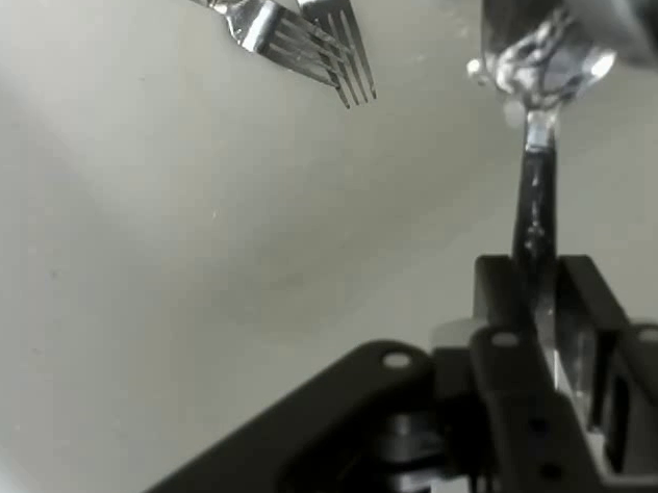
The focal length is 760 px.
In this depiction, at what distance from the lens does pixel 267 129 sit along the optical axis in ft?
1.348

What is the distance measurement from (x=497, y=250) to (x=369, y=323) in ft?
0.271

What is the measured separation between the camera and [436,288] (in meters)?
0.422

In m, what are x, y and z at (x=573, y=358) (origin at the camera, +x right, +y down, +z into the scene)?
(0.049, 0.022, 0.150)

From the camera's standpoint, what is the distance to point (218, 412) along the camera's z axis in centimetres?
39.6

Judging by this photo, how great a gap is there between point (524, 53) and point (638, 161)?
0.867 feet

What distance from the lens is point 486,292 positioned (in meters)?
0.153

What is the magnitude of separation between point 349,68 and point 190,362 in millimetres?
174

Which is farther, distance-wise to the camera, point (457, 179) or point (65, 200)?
point (457, 179)

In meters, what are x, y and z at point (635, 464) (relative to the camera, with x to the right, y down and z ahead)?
(0.048, 0.034, 0.118)

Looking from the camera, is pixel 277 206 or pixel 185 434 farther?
pixel 277 206

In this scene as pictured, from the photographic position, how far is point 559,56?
0.498 ft

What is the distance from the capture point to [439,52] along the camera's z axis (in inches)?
16.04

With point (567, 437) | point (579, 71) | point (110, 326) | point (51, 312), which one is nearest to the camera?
point (567, 437)

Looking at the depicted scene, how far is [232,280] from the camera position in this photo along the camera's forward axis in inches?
16.75

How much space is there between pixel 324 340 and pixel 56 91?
0.617ft

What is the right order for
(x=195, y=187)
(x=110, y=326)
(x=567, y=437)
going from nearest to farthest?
1. (x=567, y=437)
2. (x=110, y=326)
3. (x=195, y=187)

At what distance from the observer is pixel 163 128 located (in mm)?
403

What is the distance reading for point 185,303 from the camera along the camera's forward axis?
1.363 feet

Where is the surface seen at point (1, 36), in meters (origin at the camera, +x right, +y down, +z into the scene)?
(-0.155, -0.100, 0.376)

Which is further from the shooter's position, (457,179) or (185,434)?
(457,179)

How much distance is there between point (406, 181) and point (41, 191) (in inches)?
7.28

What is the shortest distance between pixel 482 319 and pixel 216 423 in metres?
0.267
